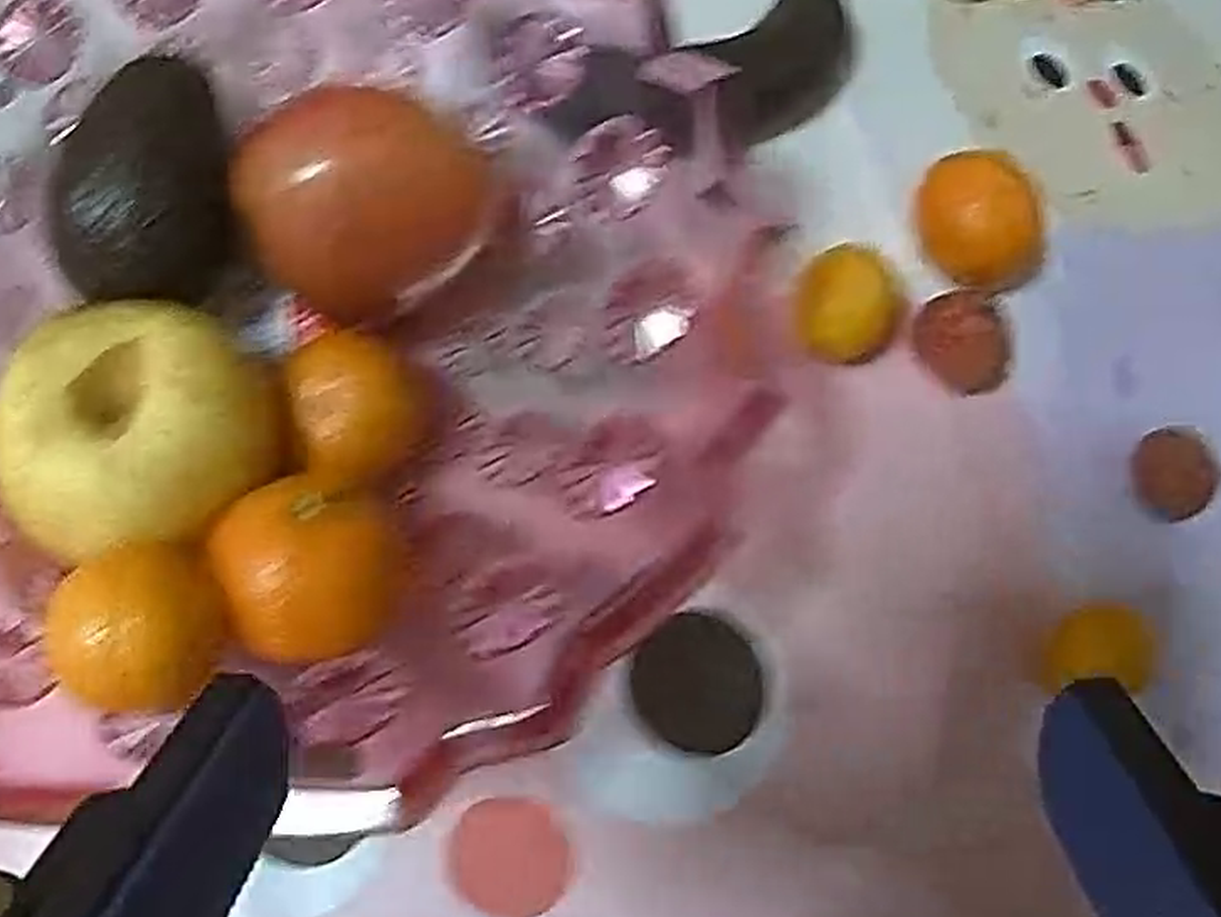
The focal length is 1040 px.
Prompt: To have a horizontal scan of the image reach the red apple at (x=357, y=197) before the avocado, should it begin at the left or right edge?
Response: Right.

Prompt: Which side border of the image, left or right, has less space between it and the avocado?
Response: Left.

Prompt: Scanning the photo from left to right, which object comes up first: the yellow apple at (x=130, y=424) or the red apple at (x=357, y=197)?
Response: The yellow apple.

